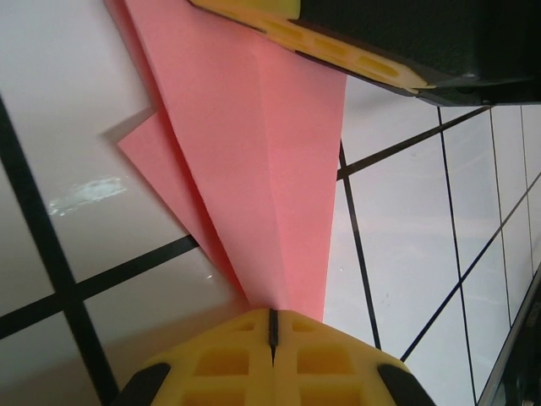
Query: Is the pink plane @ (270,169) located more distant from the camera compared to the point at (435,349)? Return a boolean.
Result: False
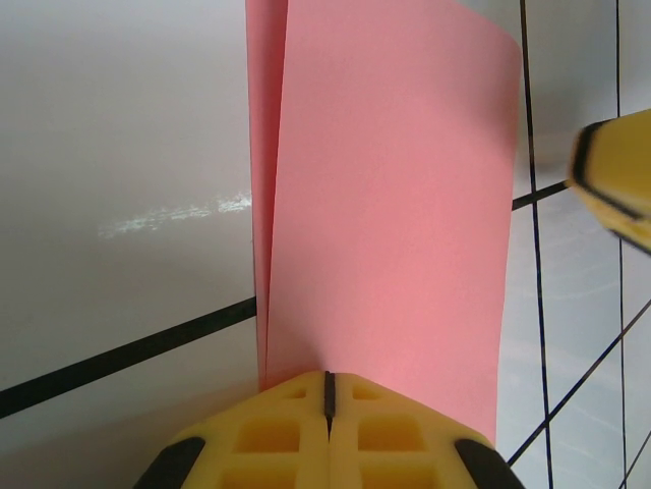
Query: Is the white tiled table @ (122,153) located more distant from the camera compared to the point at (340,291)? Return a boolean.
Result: False
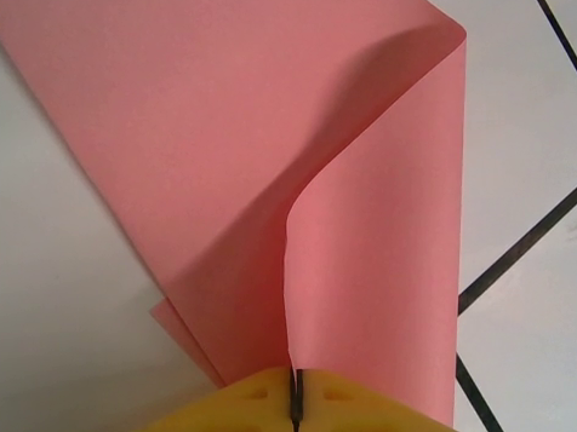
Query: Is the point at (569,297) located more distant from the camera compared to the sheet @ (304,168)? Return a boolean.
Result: True
